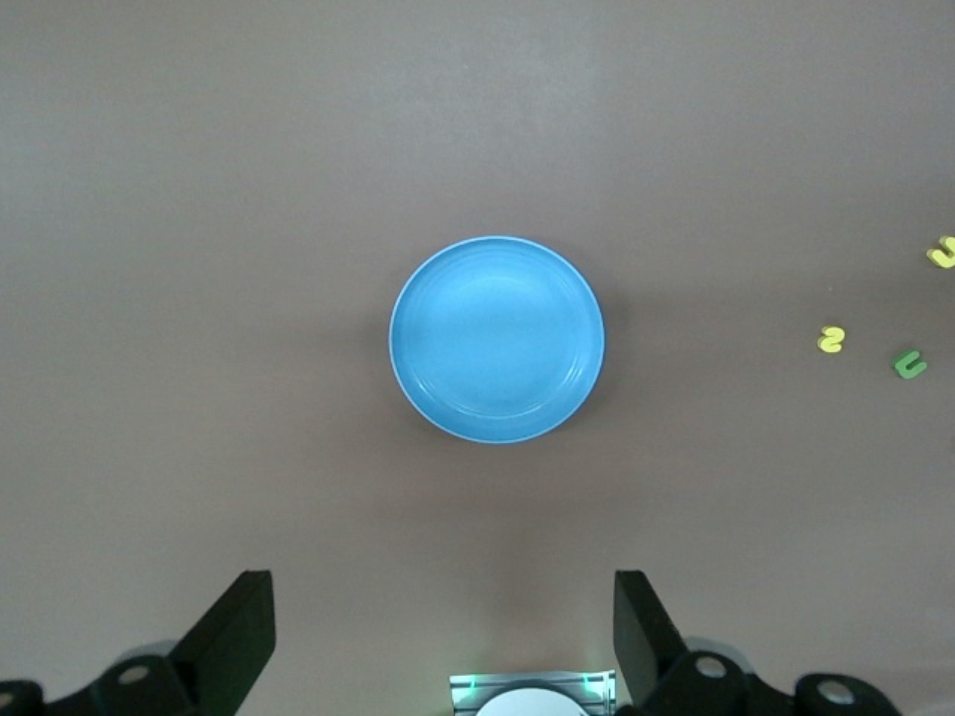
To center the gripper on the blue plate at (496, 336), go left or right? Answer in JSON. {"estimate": "right"}
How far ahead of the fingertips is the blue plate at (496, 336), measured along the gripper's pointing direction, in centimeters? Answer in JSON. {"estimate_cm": 38.9}
